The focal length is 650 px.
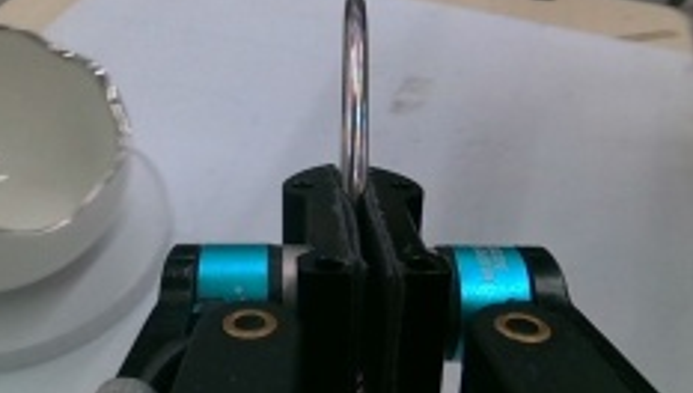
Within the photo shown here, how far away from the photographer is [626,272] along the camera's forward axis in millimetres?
387

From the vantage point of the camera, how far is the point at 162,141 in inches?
16.47

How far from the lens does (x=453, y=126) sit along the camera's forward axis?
1.552ft

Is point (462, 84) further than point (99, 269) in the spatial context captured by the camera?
Yes

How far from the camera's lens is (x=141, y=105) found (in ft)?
1.459

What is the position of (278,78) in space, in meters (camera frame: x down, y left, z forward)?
(-0.088, 0.052, 0.481)

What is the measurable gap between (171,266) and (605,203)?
39.3 cm

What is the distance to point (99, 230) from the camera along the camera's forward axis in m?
0.297

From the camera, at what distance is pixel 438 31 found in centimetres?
57.1

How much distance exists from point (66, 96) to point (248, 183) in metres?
0.122

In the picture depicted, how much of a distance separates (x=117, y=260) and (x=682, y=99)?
447 mm

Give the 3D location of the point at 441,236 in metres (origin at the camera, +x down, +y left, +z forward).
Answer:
(0.024, -0.055, 0.388)

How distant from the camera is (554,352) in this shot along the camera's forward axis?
2.73 inches

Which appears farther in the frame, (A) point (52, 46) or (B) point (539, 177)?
(B) point (539, 177)

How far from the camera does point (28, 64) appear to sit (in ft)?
1.035

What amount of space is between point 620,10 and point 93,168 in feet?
1.768

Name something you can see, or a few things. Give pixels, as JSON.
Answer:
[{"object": "ring", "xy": [355, 87]}]

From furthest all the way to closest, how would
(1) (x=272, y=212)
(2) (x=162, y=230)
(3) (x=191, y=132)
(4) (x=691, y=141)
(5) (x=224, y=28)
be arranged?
(5) (x=224, y=28) > (4) (x=691, y=141) > (3) (x=191, y=132) > (1) (x=272, y=212) > (2) (x=162, y=230)
